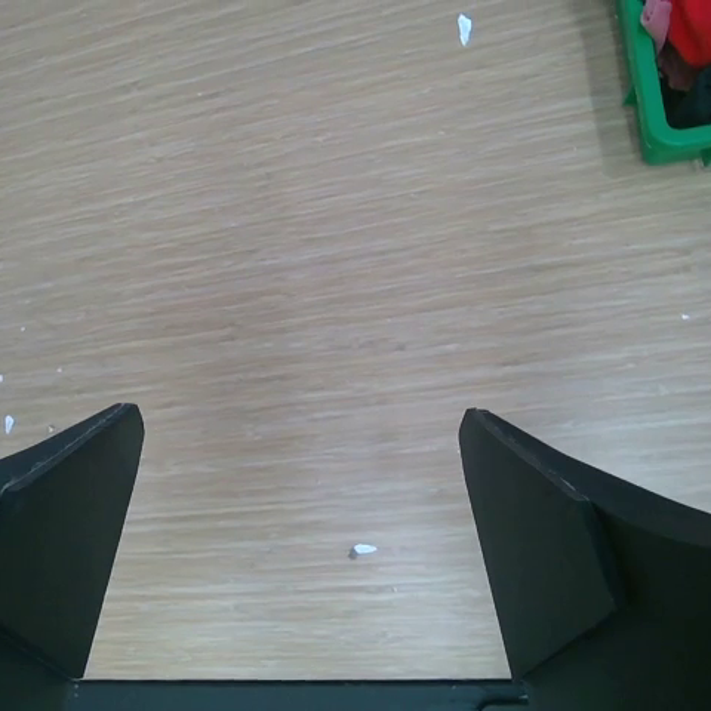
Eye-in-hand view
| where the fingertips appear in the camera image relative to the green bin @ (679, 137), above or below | below |
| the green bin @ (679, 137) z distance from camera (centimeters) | 37 |
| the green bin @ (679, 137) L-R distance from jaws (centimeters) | 24 right |
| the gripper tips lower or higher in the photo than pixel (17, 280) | lower |
